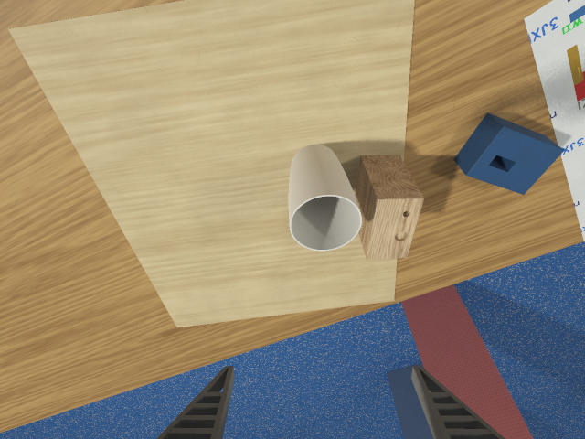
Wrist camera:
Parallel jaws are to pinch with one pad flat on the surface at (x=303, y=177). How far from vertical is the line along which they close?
87°.
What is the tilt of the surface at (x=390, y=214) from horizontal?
0°.
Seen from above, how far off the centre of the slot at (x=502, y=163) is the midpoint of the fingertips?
19.2 centimeters.
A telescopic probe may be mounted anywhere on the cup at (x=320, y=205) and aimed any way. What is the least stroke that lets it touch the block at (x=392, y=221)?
1.5 centimeters.
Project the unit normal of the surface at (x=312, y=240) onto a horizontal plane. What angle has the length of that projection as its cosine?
1°.
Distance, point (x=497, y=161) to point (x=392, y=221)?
13.4 centimeters.
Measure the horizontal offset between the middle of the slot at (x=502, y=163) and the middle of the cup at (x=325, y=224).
16.8 centimeters.
